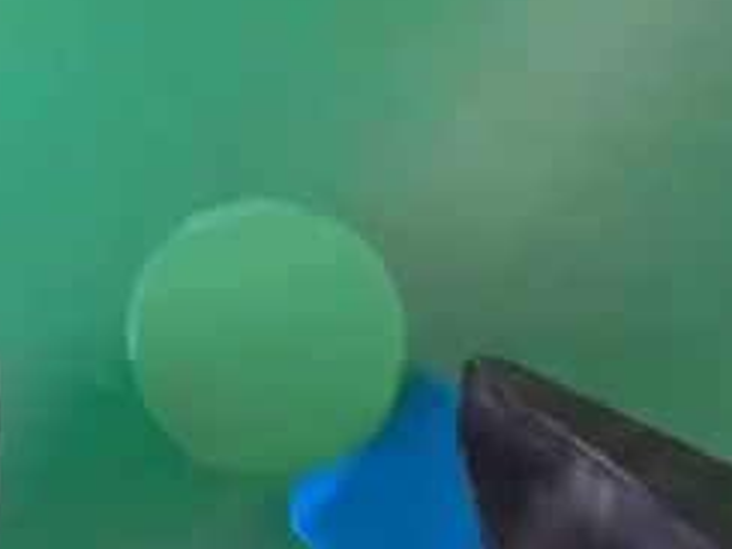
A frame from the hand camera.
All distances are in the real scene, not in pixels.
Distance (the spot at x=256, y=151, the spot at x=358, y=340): 0.07 meters
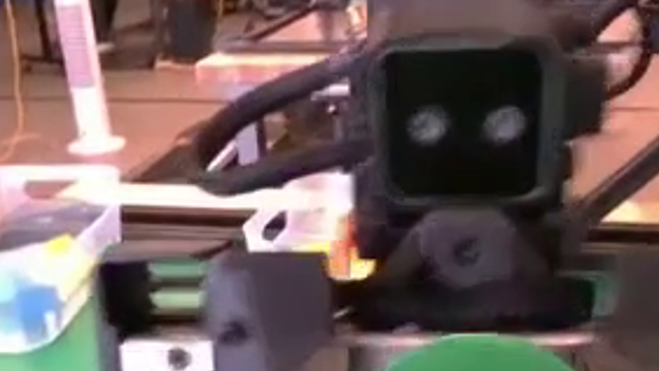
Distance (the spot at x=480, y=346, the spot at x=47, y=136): 4.30 meters
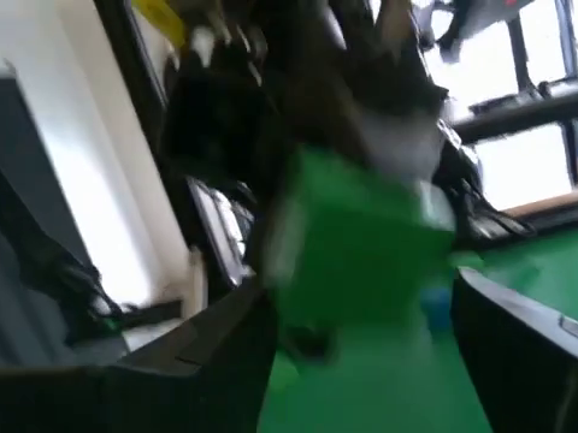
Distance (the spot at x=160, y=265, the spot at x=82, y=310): 2.59 meters
